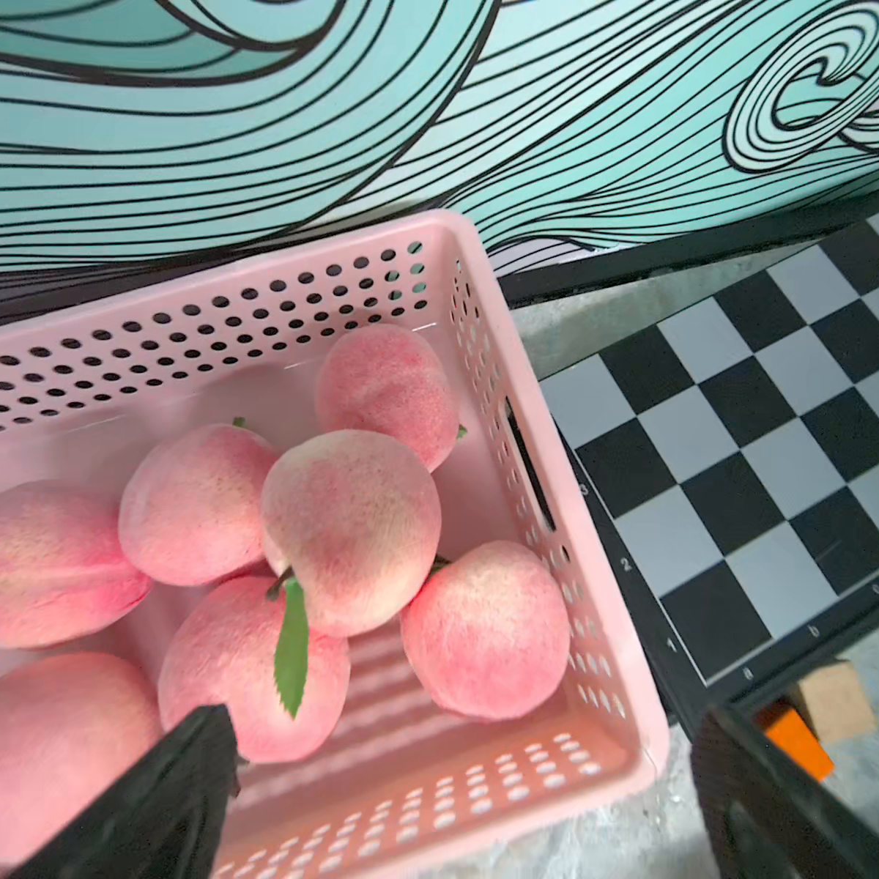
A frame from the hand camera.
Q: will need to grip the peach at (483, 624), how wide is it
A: about 6.8 cm
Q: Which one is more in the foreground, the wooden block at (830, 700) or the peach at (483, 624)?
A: the peach
